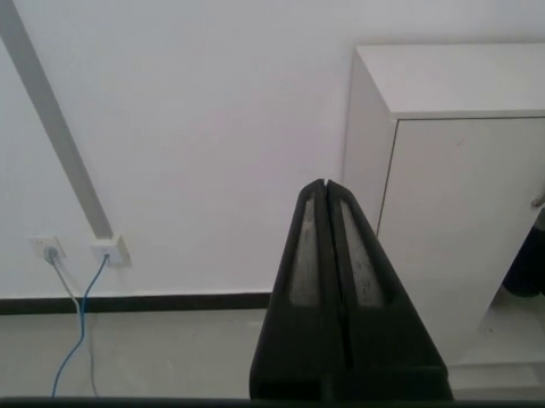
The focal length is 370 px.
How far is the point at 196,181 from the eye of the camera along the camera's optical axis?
885 millimetres

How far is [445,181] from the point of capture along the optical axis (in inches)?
20.55

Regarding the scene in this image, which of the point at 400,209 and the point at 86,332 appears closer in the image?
the point at 400,209

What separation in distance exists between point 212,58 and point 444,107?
43.7 centimetres

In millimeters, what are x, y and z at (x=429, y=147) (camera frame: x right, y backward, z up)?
(210, -483, 75)

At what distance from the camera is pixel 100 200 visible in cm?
92.0

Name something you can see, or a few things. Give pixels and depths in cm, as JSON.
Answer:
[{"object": "cabinet", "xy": [467, 204], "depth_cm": 55.5}]

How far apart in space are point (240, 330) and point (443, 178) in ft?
2.683

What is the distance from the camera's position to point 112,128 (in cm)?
79.8

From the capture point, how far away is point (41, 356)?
111.2 centimetres

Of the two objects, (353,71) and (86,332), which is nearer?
(353,71)

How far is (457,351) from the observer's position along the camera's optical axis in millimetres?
899

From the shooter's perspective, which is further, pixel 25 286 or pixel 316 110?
pixel 25 286

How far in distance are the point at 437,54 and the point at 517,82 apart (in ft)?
0.482

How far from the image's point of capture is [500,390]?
983mm

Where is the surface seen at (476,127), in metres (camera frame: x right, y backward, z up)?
(0.265, -0.465, 0.100)

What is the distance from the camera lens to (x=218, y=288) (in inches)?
45.05

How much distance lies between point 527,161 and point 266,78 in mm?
474
